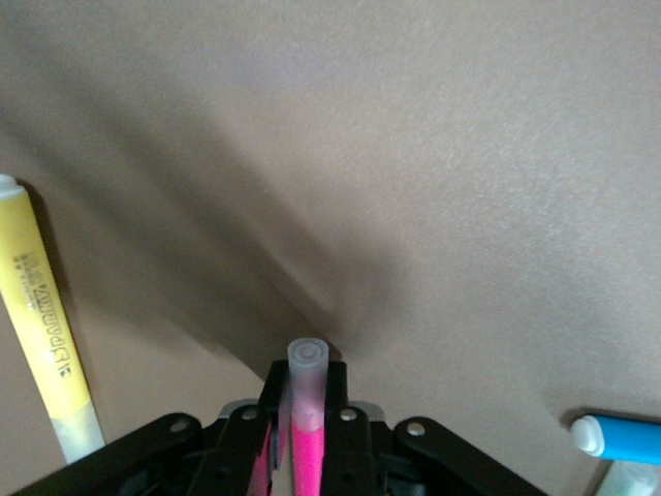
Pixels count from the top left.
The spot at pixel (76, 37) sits 0.109 m from the camera.
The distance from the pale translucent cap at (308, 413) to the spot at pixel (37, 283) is 0.106 m.
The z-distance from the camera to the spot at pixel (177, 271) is 0.141 m.
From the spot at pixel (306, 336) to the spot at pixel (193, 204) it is 0.063 m.
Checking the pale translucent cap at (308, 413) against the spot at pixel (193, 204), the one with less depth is the spot at pixel (193, 204).
